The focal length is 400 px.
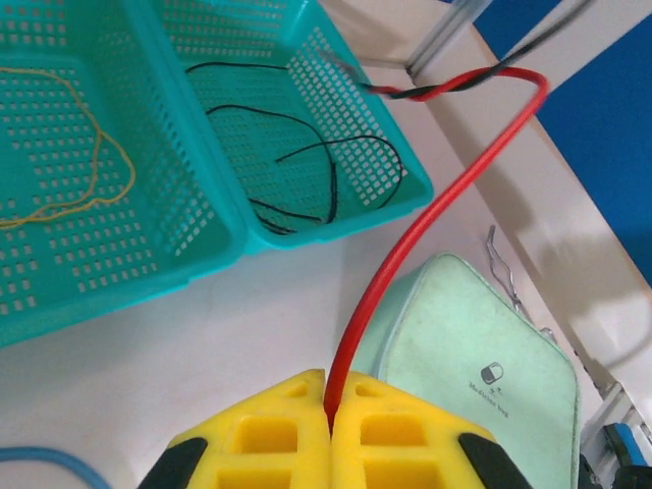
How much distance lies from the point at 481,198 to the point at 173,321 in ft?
1.93

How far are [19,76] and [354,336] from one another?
488 mm

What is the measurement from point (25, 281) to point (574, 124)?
787 millimetres

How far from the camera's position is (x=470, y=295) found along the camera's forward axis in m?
0.46

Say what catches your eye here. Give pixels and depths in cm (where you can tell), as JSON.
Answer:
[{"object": "mint-green case", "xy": [479, 346], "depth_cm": 43.8}, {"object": "bent wire hook", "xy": [499, 265]}, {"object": "white table", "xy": [204, 346], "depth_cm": 37.6}]

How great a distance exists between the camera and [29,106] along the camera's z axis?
15.34 inches

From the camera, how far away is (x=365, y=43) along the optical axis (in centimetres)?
74.9

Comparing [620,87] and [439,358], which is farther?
[620,87]

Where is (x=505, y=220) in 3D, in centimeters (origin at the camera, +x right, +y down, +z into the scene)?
(35.8, -4.7, 79.7)

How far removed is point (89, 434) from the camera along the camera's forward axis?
0.30 m

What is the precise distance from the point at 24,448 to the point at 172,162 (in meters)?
0.25

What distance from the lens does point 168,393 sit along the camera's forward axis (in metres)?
0.34

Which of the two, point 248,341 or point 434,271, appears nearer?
point 248,341

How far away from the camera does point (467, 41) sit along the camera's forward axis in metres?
0.78

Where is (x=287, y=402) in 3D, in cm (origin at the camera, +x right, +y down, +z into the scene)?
(-0.7, 3.0, 7.6)

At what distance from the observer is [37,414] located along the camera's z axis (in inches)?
11.58

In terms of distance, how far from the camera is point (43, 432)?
0.29 meters

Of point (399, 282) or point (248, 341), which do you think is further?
point (399, 282)
